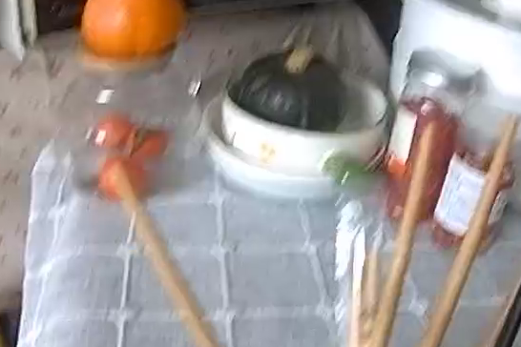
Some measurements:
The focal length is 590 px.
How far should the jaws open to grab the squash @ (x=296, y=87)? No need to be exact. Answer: Somewhere near 10 centimetres.
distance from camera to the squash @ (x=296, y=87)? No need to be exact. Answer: Close to 48 centimetres.
